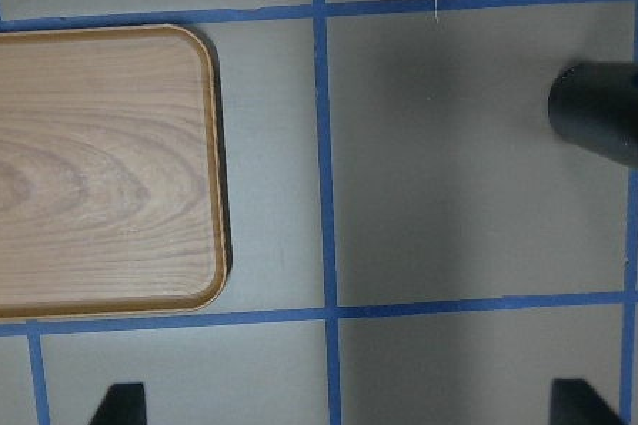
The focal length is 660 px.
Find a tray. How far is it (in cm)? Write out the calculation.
Location: (23, 174)
Edge pixels: (18, 33), (33, 316)
Span in the image = sqrt((33 - 18)^2 + (316 - 33)^2) = 283 px
True span ≈ 22.5 cm
Depth = focal length * true span / span in the image = 660 * 22.5 / 283 = 52.5 cm
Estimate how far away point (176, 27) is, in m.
0.49
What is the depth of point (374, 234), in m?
0.52
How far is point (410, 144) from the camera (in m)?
0.51
